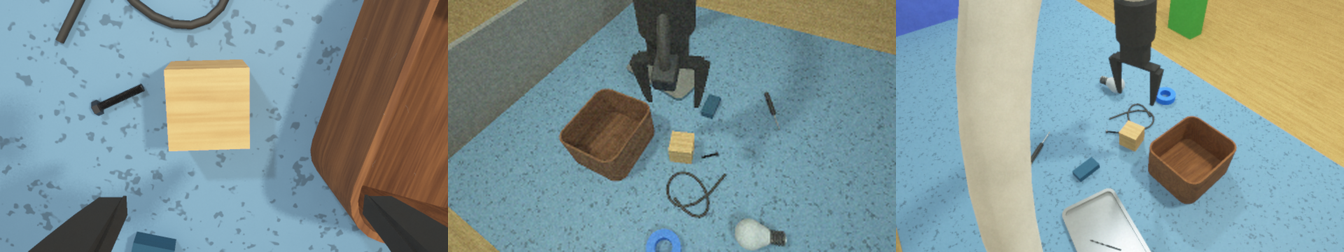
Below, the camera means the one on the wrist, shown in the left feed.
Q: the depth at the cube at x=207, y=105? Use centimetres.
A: Approx. 23.6 cm
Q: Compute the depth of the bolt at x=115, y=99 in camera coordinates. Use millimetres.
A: Approx. 276 mm
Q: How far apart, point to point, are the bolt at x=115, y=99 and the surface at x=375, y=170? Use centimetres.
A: Approx. 19.5 cm
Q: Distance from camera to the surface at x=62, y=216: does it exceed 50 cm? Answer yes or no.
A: No
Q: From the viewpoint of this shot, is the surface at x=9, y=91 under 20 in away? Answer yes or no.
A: Yes
